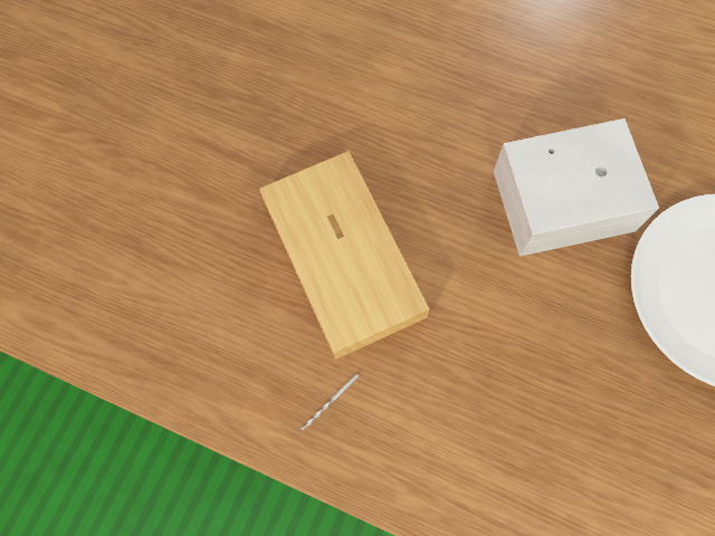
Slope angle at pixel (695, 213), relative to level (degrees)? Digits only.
23

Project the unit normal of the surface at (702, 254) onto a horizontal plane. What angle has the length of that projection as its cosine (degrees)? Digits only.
90

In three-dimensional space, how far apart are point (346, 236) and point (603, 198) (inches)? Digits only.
8.3

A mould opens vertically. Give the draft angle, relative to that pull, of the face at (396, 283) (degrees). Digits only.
90

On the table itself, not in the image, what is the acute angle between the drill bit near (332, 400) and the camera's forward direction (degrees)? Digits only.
50

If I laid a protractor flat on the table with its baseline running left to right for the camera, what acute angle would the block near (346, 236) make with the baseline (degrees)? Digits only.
65

